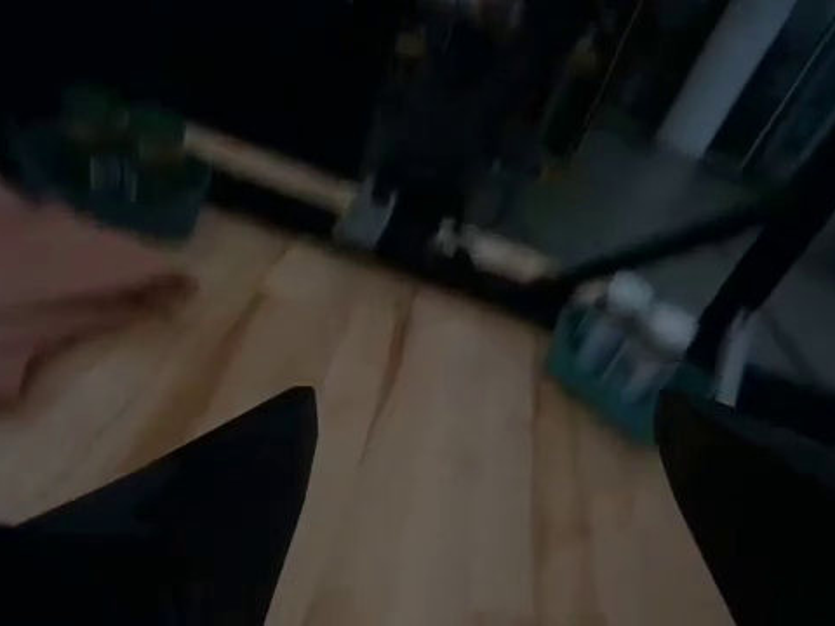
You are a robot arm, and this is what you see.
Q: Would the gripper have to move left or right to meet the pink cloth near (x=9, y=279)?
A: Left
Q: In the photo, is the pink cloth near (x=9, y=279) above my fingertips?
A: Yes
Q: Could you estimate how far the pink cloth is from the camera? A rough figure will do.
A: 16 in
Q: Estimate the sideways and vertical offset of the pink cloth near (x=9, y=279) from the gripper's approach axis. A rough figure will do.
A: Left 13 in, down 2 in
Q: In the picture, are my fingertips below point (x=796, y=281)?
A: Yes
